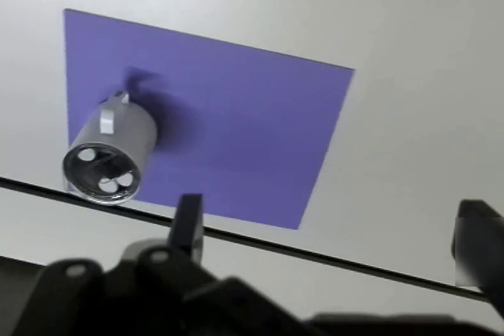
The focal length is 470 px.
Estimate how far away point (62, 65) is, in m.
0.548
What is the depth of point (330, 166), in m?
0.614
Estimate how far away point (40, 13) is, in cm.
51.1
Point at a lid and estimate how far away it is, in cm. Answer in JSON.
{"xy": [102, 172], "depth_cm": 51.9}
